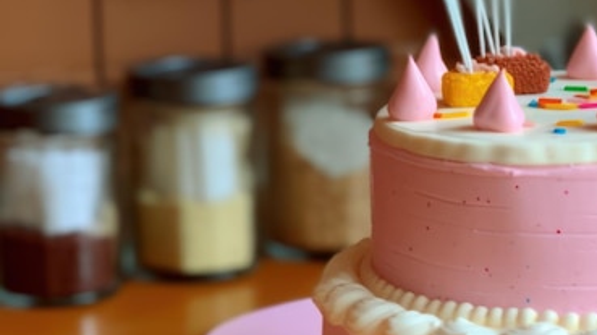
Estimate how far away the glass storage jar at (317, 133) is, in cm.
140.1
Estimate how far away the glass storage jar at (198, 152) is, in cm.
136.0
